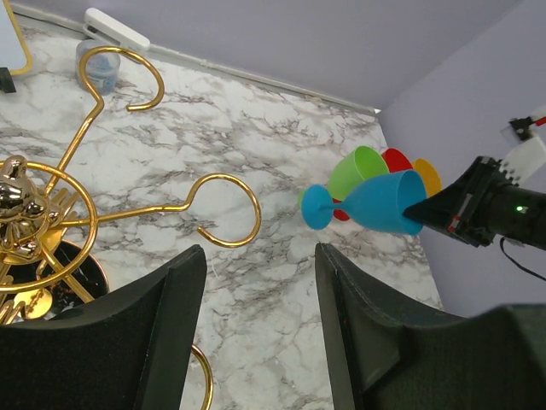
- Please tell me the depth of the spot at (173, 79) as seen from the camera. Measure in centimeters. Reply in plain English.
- In this image, the depth of the spot at (173, 79) is roughly 61.7 centimeters.
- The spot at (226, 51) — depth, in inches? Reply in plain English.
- The spot at (226, 51) lies at roughly 26.8 inches from the camera.
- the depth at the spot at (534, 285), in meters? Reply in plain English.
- Seen from the camera, the spot at (534, 285) lies at a depth of 0.678 meters.
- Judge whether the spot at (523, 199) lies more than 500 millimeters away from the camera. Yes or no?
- no
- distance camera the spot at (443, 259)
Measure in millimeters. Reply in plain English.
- Along the camera's viewing axis, the spot at (443, 259) is 833 millimeters out.
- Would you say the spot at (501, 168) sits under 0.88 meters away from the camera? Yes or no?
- yes
